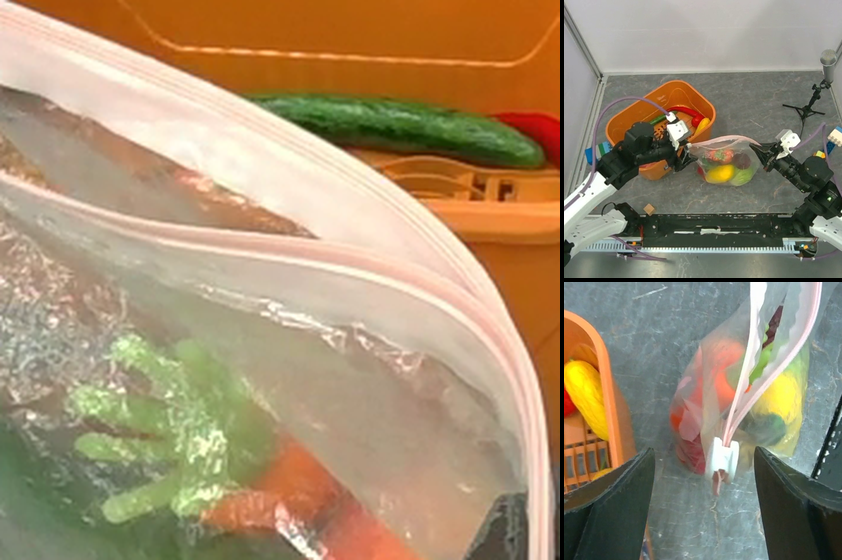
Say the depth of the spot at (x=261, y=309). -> That's 16.0cm.
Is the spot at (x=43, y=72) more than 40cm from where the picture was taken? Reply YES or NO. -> NO
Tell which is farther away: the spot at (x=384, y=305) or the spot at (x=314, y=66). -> The spot at (x=314, y=66) sits farther back.
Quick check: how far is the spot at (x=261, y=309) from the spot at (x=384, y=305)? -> roughly 2.1cm
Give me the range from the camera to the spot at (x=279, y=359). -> It's roughly 16.0cm from the lens.
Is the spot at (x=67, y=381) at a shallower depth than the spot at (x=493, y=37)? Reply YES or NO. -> YES
